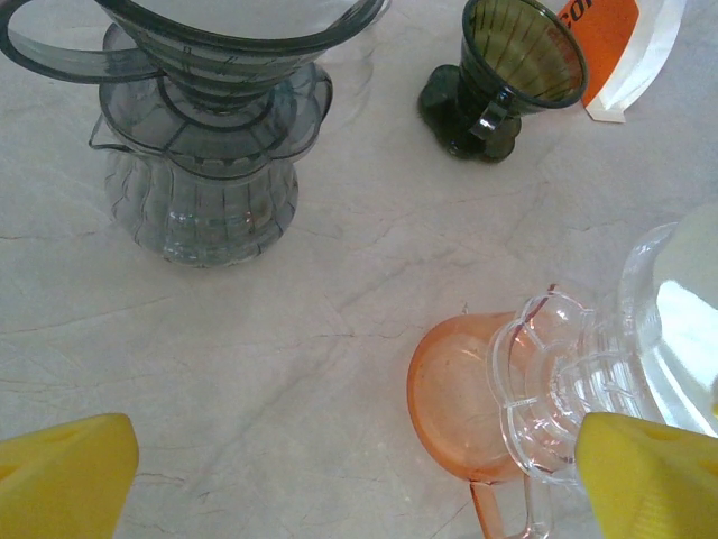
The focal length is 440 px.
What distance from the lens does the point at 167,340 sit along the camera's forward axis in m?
0.245

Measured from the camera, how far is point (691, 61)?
0.559 meters

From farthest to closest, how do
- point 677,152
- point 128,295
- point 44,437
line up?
point 677,152
point 128,295
point 44,437

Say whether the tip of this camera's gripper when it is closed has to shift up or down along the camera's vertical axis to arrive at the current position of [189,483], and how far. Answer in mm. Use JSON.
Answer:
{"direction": "down", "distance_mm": 74}

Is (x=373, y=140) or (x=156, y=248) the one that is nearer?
(x=156, y=248)

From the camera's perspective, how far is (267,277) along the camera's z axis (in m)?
0.276

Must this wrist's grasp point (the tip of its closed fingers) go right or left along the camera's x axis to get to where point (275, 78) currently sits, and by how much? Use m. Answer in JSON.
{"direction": "left", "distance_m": 0.027}

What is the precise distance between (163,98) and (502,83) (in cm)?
21.3

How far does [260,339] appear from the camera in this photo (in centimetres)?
26.1

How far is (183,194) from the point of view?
0.209 metres

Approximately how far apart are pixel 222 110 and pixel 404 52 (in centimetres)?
26.1

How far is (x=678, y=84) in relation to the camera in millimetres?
527

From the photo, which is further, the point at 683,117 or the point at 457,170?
the point at 683,117

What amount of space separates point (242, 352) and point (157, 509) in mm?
88

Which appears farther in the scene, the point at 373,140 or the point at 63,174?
the point at 373,140

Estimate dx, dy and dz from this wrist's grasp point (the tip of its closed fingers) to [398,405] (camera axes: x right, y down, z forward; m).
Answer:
(0.028, 0.049, 0.182)

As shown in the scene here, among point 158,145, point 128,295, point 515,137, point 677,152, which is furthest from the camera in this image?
point 677,152

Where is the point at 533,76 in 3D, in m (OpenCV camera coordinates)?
(0.146, -0.156, 0.352)

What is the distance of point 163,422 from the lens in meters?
0.230

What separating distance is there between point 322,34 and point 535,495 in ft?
0.966

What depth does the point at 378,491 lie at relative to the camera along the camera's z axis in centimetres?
25.3

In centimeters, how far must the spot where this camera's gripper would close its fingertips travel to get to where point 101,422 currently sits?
5.0

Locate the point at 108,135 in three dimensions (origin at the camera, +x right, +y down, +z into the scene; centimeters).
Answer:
(-10.1, -5.6, 18.0)

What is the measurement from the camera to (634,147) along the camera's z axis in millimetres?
453

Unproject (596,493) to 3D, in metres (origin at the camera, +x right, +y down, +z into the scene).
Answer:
(0.049, 0.044, 0.087)

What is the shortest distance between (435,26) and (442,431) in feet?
1.188

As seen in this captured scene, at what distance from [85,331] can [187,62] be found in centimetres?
16.8
